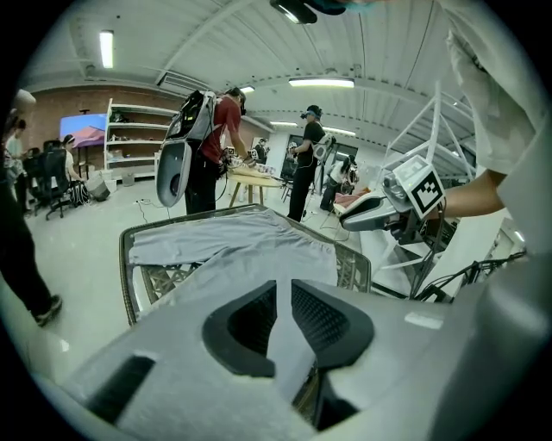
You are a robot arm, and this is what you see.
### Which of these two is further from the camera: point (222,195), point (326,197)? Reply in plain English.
Seen from the camera, of point (222,195) and point (326,197) the further one is point (326,197).

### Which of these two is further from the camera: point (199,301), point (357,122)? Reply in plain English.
Seen from the camera, of point (199,301) and point (357,122) the further one is point (357,122).

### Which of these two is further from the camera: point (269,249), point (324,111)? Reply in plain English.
Seen from the camera, of point (269,249) and point (324,111) the further one is point (324,111).

